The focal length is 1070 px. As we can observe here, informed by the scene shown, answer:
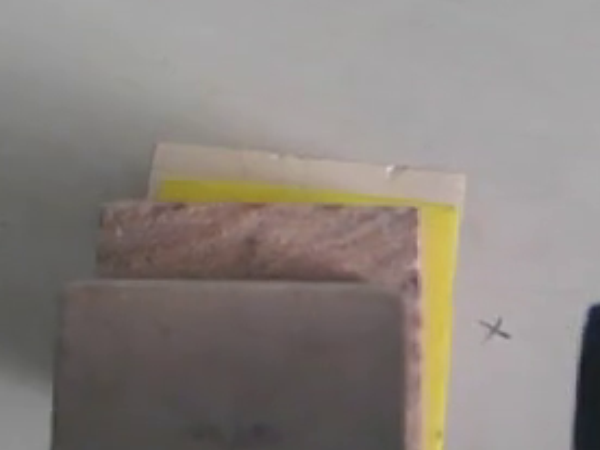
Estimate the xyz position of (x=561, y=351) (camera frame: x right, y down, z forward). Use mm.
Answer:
(81, 38, 347)

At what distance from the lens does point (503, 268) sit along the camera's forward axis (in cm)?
34.9

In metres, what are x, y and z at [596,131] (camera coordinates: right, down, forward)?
(0.095, -0.030, 0.350)

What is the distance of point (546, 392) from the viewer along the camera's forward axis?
0.324 ft

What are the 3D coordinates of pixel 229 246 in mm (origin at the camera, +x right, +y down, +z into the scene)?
(-11, 3, 160)

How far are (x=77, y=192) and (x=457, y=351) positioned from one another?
13.1 cm

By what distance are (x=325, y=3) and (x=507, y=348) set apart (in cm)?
25.8

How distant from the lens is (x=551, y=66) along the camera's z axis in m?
0.350

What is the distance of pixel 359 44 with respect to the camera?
35.0 centimetres

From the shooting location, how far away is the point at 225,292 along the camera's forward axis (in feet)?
0.429

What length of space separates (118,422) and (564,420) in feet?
0.180

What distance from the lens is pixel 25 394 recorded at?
0.100 m

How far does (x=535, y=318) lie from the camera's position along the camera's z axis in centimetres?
34.8

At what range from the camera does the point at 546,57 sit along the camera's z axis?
0.350 metres

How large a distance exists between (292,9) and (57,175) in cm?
9.5

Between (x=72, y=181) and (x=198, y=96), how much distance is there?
0.163 ft

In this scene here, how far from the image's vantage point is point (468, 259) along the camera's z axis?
0.349 m
